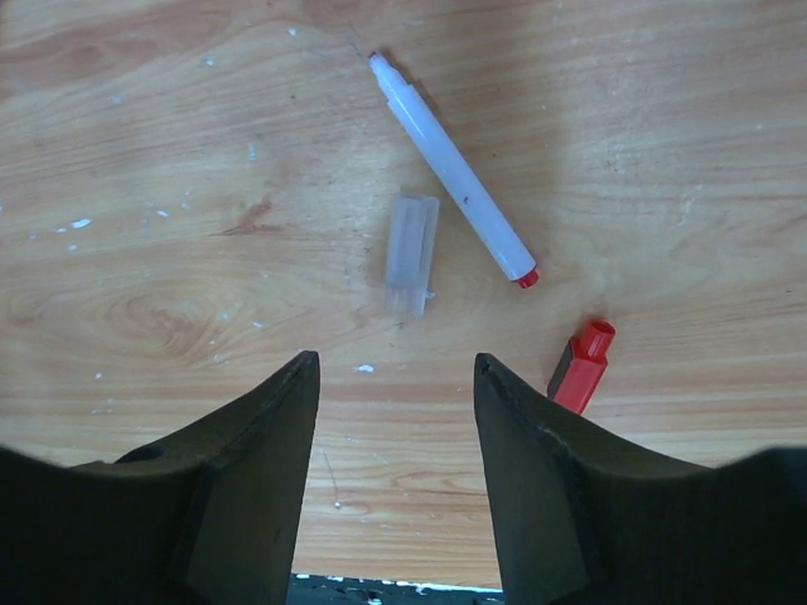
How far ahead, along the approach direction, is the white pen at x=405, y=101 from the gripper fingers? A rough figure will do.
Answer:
5 cm
